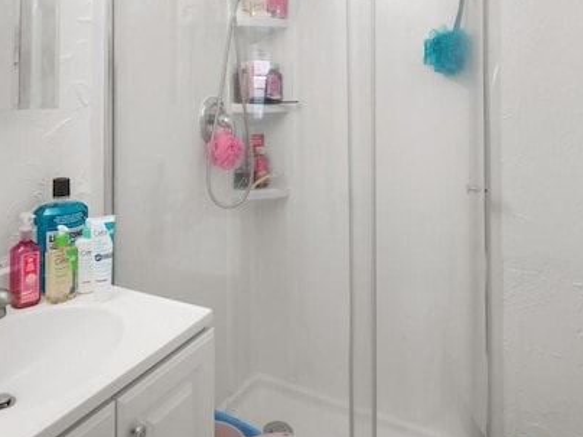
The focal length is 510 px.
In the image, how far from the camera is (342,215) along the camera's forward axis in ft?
4.35

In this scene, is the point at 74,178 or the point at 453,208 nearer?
the point at 74,178

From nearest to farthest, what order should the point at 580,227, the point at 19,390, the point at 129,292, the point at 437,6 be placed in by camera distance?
the point at 19,390 < the point at 129,292 < the point at 437,6 < the point at 580,227

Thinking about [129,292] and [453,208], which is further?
[453,208]

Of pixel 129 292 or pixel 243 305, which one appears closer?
pixel 129 292

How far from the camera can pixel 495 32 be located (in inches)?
66.7

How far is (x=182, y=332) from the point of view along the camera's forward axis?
976 millimetres

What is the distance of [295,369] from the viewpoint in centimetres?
137

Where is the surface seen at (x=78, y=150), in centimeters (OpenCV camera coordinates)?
(-57, -18, 128)

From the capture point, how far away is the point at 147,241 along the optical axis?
1.40 meters

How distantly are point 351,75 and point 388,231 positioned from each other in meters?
0.42

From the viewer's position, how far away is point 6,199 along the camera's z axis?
43.3 inches

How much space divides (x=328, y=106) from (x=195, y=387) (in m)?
0.73

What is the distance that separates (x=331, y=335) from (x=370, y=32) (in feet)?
2.55

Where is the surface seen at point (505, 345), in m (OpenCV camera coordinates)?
(0.70, 0.41, 1.82)

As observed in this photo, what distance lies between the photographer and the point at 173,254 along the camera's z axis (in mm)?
1399

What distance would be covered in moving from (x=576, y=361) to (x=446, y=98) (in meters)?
0.93

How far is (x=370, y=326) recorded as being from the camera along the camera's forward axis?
137 centimetres

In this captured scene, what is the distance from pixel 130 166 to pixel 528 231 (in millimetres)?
1273

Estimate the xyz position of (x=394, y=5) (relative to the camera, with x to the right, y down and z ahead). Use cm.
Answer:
(26, -54, 129)

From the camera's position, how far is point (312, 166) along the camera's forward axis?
1317 millimetres

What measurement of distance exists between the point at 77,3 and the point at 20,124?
0.37 metres

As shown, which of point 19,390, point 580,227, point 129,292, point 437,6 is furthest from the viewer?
point 580,227
